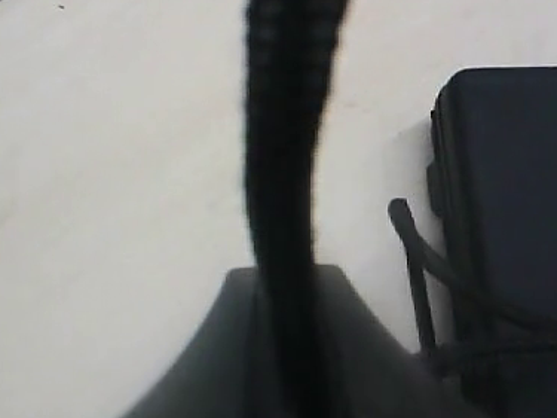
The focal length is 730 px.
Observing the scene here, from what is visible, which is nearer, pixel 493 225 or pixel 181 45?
pixel 493 225

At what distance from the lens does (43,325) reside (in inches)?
14.52

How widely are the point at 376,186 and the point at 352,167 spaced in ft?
0.054

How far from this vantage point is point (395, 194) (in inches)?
15.30

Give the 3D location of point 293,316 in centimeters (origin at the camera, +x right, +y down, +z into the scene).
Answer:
(0.2, 1.4, 9.9)

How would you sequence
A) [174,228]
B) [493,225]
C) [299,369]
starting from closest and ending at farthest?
[299,369], [493,225], [174,228]

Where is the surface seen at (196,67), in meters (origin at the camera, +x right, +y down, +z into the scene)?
(-0.047, -0.081, 0.414)

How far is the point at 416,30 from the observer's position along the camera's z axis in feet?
1.376

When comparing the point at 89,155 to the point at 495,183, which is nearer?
the point at 495,183

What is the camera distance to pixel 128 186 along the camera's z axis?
39.2cm

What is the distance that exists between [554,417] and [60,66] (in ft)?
1.011

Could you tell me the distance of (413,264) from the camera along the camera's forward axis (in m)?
0.377

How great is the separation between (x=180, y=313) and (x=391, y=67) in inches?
7.05

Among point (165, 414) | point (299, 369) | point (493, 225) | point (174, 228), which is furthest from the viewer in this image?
point (174, 228)

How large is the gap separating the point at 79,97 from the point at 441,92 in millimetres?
199

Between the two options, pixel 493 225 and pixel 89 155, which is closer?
pixel 493 225

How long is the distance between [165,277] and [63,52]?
0.481ft

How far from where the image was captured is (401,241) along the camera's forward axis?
14.98 inches

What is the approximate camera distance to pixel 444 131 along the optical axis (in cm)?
35.4

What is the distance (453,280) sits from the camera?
0.344 meters

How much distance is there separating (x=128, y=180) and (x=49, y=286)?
0.218 feet

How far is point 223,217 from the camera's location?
385mm

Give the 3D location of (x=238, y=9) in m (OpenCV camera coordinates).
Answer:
(-0.024, -0.118, 0.426)
